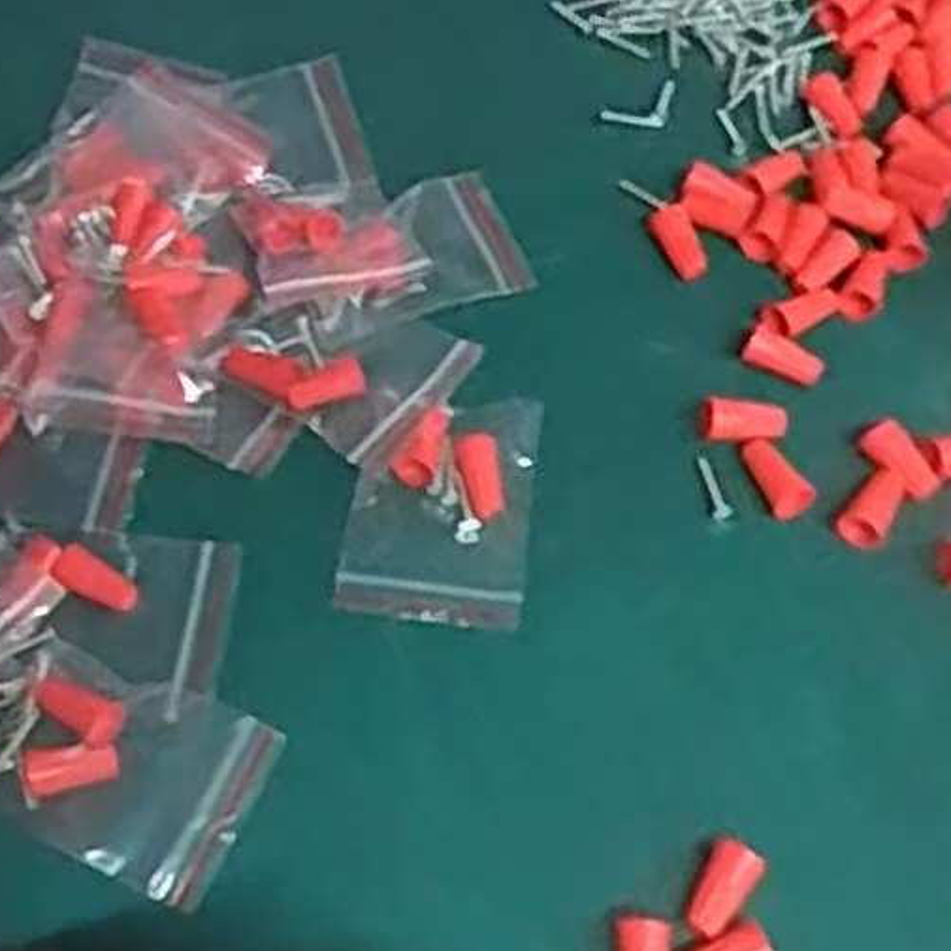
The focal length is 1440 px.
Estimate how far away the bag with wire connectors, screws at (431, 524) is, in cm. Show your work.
Endpoints: (491, 402), (492, 631)
Real size ≈ 6.4 cm
Size in pixels = √((492 − 491)² + (631 − 402)²) = 229 px
Distance from the camera = focal length × real size ÷ size in pixels = 1440 × 6.4 ÷ 229 = 40.2 cm
